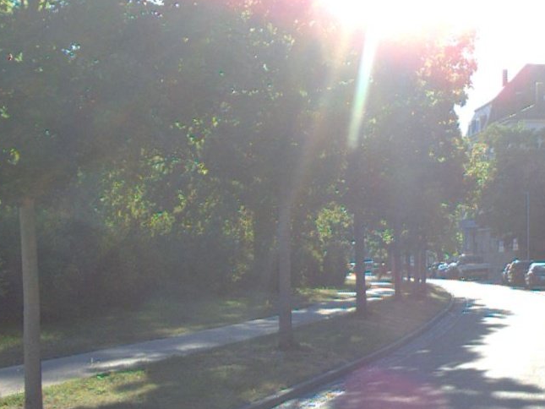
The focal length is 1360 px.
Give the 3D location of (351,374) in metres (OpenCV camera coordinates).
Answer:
(1.20, 2.45, 20.50)

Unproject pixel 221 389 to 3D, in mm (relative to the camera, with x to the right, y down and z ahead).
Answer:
(-598, 2118, 16492)

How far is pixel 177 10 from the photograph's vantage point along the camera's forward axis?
11531 mm

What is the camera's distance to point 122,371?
18817mm

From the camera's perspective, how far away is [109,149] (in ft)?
35.7

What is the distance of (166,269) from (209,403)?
2824cm

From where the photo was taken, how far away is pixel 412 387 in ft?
57.2

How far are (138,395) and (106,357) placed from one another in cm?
624

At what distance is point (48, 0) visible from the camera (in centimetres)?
1195

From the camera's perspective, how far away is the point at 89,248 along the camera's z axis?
3200 centimetres

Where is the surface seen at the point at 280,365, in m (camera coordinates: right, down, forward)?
(0.12, 2.29, 20.40)

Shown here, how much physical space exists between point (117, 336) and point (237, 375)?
9.43 m

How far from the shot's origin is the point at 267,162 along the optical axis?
2309cm

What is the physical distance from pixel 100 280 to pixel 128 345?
698cm

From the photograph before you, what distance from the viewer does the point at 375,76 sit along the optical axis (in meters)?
22.8

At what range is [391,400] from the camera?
15.5 m
